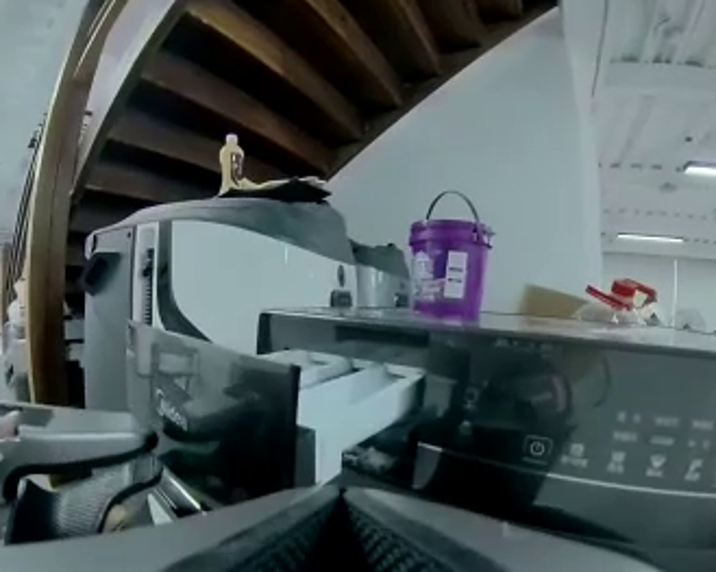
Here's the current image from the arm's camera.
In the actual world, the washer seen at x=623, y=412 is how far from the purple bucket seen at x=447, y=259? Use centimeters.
44.2 cm
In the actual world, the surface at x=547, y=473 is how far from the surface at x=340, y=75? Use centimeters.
173.2 cm
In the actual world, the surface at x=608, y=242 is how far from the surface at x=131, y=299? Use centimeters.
689.2 cm
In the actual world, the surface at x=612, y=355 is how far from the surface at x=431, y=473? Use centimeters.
15.6 cm
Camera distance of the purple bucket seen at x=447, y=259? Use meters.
0.593 m
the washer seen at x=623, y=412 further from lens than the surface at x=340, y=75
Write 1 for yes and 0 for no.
0
